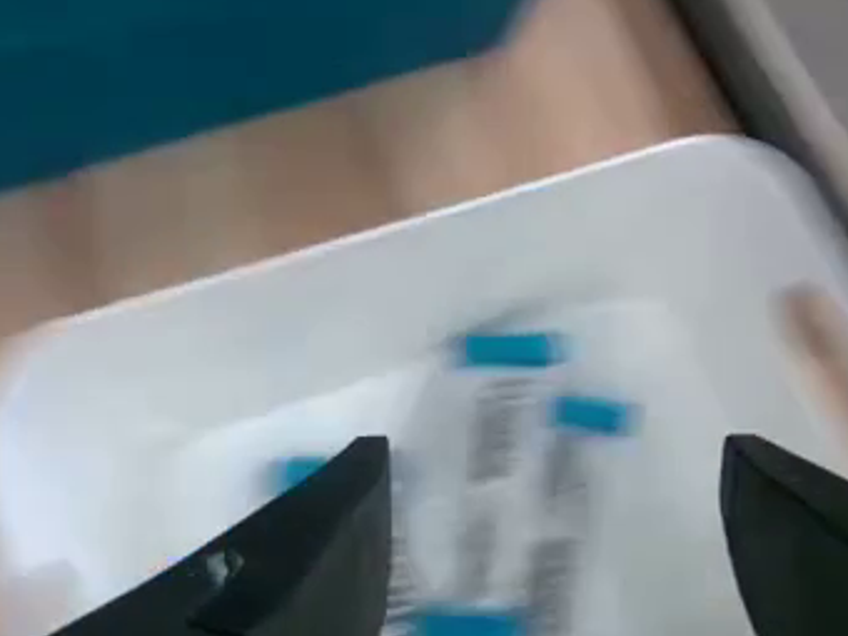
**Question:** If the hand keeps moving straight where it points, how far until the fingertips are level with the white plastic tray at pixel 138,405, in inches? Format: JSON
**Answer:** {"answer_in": 3.4}

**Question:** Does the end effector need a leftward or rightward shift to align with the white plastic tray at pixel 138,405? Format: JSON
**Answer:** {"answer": "left"}

